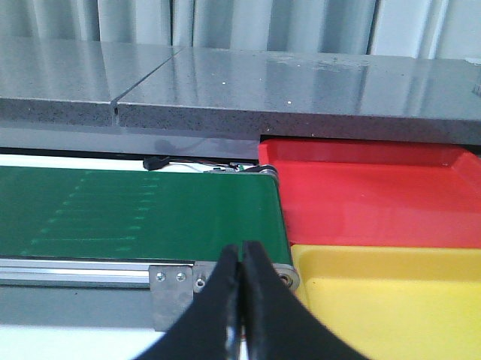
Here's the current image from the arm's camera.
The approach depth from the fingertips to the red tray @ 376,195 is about 0.37 m.
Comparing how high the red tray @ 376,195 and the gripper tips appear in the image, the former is higher.
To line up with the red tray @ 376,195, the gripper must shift right.
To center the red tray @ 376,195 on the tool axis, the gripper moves 0.18 m right and 0.14 m down.
